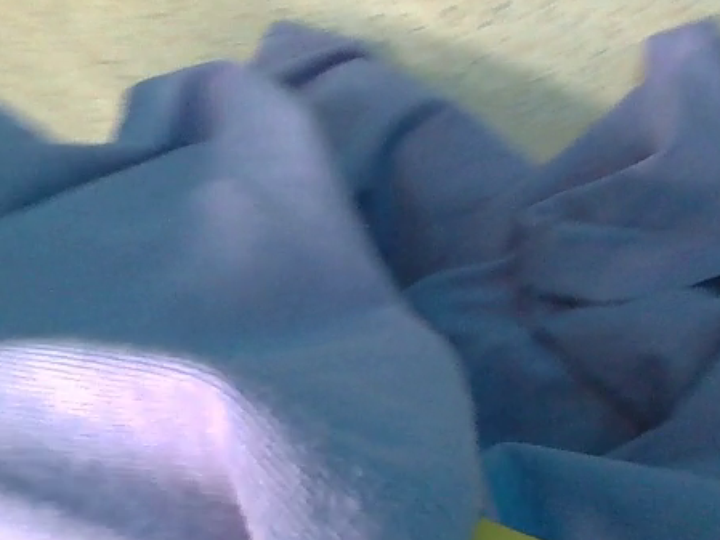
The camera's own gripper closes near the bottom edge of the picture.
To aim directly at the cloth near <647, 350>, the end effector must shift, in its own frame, down.
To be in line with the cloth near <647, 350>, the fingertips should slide 0.089 metres right.
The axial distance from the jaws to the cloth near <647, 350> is 0.100 metres.
